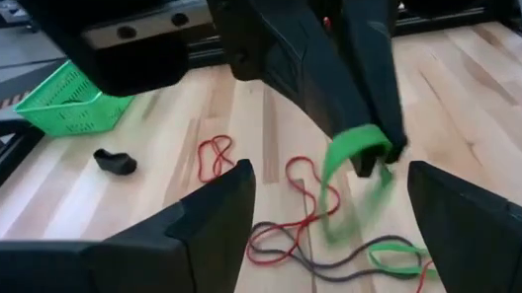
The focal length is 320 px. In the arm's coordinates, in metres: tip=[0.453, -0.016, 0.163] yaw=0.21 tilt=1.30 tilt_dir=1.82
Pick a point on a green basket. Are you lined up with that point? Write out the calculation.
Green basket: at (67, 107)
Spot straight below the gripper: (334, 174)
Offset right in the image ~ -0.321 m
Offset up in the image ~ 0.249 m
Image right, in the arm's axes = (cos(yaw), sin(yaw)) = (cos(0.21), sin(0.21)) = (0.978, 0.208)
Image up, in the arm's axes = (-sin(yaw), cos(yaw)) = (-0.208, 0.978)
Move = offset right * image right + offset up * image up = -0.321 * (0.978, 0.208) + 0.249 * (-0.208, 0.978) = (-0.366, 0.177) m
New position = tip + move = (0.453, -0.016) + (-0.366, 0.177) = (0.087, 0.161) m
Length of the move = sqrt((-0.366)**2 + 0.177**2) = 0.407 m
Lined up (within 0.02 m)? 0.407 >= 0.02, so no
